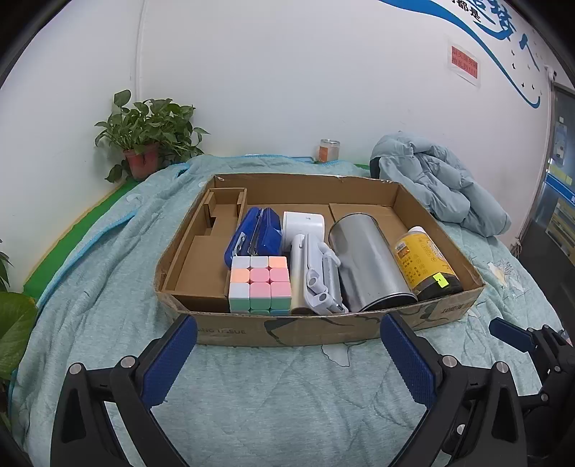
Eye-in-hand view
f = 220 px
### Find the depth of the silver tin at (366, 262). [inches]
10.5 in.

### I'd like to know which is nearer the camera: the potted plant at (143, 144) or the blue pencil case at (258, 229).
The blue pencil case.

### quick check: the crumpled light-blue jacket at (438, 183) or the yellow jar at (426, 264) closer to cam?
The yellow jar.

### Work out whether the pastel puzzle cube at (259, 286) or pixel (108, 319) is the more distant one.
Pixel (108, 319).

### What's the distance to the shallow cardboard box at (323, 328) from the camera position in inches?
9.2 in.

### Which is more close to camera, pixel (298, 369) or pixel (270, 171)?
Pixel (298, 369).

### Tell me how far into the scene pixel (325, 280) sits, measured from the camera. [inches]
9.3 in.

